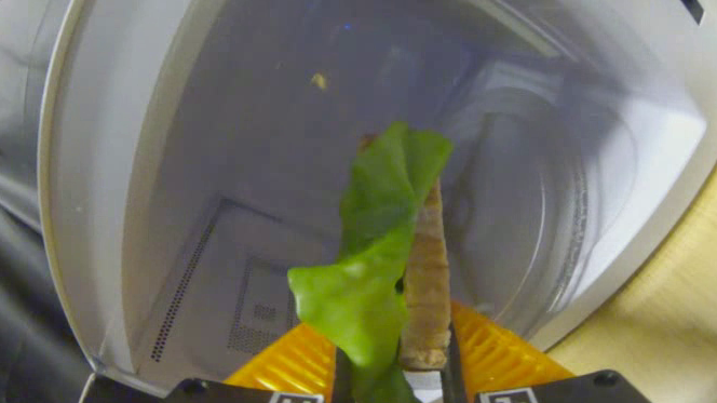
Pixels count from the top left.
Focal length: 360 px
Which is nearer to us in this shot, pixel (621,164) or pixel (416,353)? Return JSON.
Answer: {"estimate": "pixel (416,353)"}
Which is nearer to us in this shot, pixel (271,377) or pixel (586,192)? Return JSON.
Answer: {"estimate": "pixel (271,377)"}
Which is nearer to us in this shot, pixel (599,352) or pixel (278,388)? Return JSON.
Answer: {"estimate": "pixel (278,388)"}
How far does the camera sit from pixel (368,345)? Answer in millimetres. Return JSON.
Answer: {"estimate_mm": 100}
Pixel (368,345) and pixel (586,192): distance? Answer in millimetres. Return JSON.
Answer: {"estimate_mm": 128}
